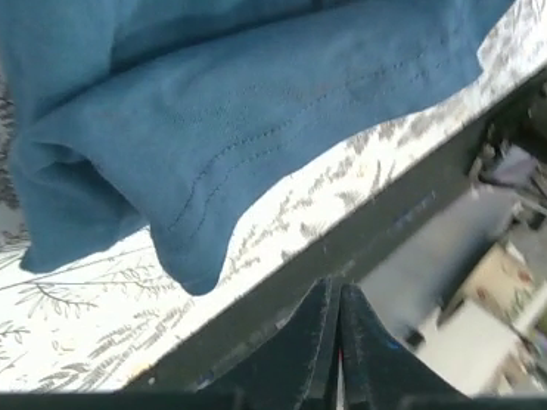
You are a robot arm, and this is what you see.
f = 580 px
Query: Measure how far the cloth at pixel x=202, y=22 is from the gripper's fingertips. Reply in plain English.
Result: approx 9 centimetres
